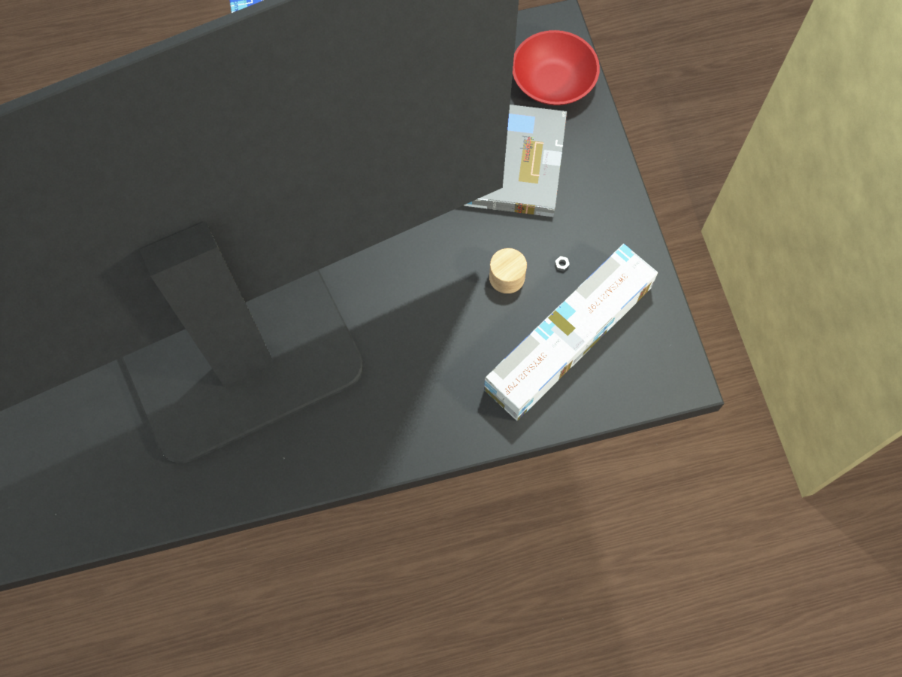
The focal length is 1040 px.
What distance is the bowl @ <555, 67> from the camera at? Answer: 46.7 inches
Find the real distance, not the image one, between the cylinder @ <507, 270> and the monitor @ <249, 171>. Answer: 14.1 inches
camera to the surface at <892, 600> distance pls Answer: 69.2 inches
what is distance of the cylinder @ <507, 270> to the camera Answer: 41.9 inches
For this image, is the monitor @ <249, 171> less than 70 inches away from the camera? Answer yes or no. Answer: yes
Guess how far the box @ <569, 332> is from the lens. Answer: 40.6 inches
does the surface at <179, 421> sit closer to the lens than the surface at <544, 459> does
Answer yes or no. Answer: yes
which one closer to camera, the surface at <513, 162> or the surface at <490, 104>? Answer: the surface at <490, 104>
